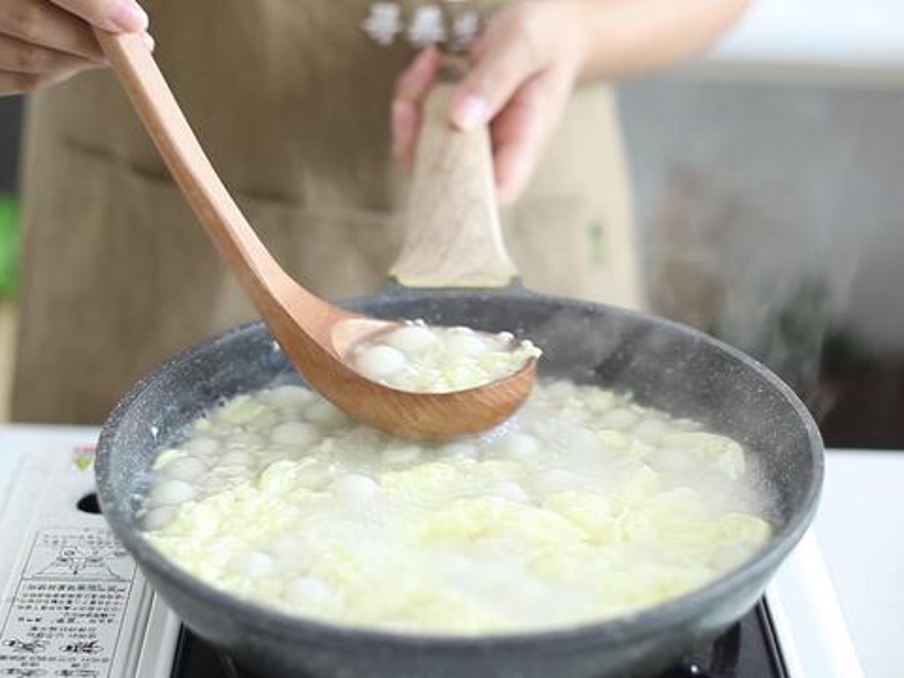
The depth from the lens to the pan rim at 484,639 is 711 millimeters.
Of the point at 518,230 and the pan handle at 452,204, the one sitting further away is the point at 518,230.
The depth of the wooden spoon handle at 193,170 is 889 millimeters.
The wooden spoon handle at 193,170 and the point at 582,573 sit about 243 millimeters from each other.
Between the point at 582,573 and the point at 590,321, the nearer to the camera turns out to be the point at 582,573.
